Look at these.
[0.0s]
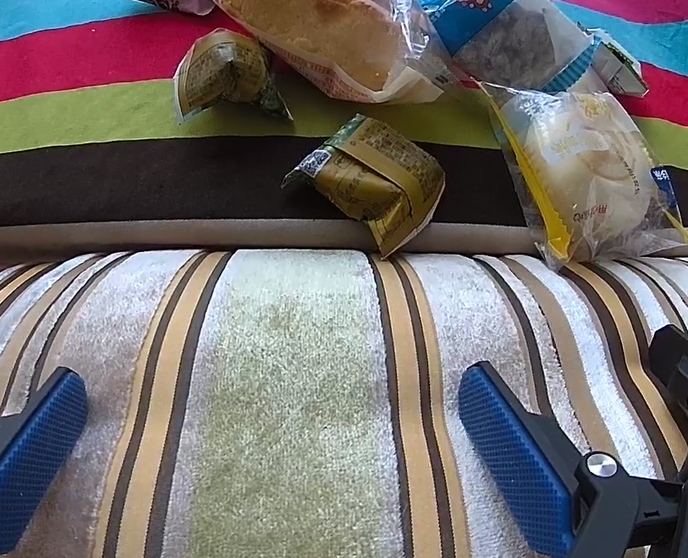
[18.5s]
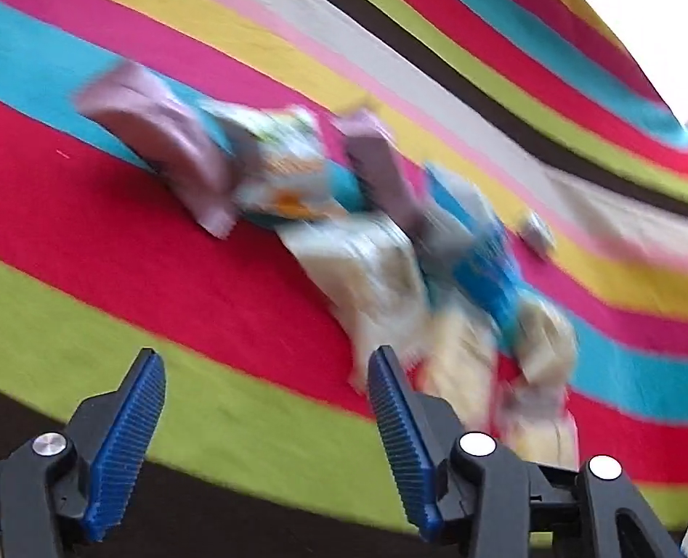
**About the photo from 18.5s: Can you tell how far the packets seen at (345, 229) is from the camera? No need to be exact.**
I'd say 21 centimeters.

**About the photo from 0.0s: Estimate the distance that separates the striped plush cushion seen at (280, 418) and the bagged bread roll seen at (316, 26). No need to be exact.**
I'd say 16 centimeters.

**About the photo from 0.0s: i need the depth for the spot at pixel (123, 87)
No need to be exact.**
It's about 21 centimeters away.

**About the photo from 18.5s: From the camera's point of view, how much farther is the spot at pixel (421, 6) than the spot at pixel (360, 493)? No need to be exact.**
My estimate is 22 centimeters.

